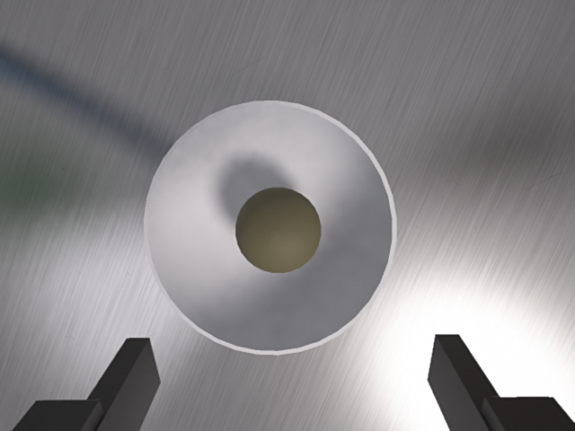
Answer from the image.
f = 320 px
How far into the scene is the bowl at <213, 201>, counting from the camera (cm)?

28.2

What depth would a depth sensor at the camera report for the ball at <278, 230> (cm)?

21.9

What's the as-the-crow-flies distance from point <269, 122> to the ball at <278, 230> (cm)?

8.7

please estimate depth for point <535, 271>
Report lengths in cm.

27.3

Between point <353, 169> and point <259, 270>, which is nearer the lens?

point <353, 169>

Looking at this photo, what's the depth of point <334, 368> (cm)?

29.2

For this image, determine the depth of point <499, 235>. Report lengths in cm.

27.4

